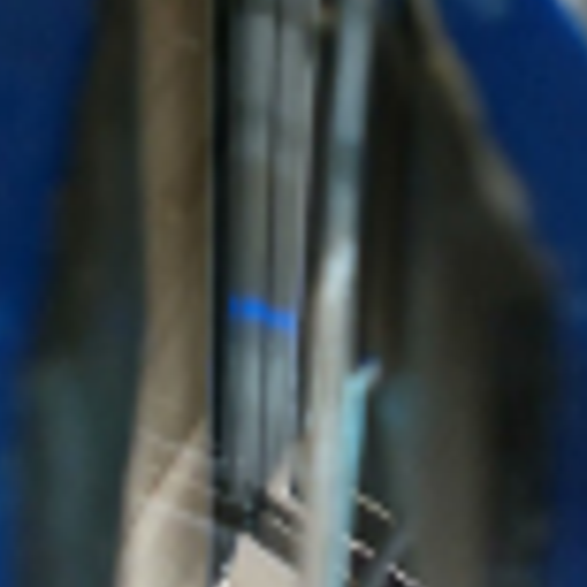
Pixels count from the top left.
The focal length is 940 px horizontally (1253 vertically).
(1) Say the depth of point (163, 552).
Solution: 270 mm
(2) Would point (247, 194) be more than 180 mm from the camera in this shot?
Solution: yes
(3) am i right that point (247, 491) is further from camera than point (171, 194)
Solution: yes
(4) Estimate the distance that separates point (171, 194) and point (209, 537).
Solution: 105 mm
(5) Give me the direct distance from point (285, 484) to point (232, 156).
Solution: 73 mm
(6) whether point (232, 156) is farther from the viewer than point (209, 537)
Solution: no
